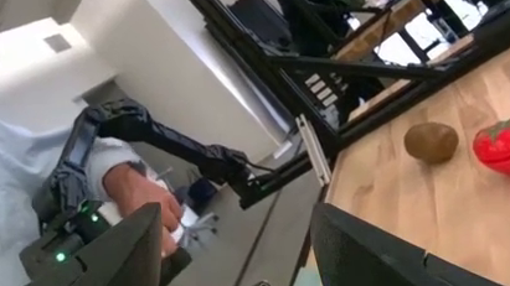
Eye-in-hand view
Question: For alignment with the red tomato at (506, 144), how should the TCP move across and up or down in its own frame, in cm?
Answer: 26.5 centimetres right; 7.0 centimetres down

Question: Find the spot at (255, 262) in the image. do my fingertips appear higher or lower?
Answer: higher

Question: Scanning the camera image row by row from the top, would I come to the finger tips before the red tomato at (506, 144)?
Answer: no

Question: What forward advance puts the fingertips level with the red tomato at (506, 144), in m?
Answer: 0.256 metres

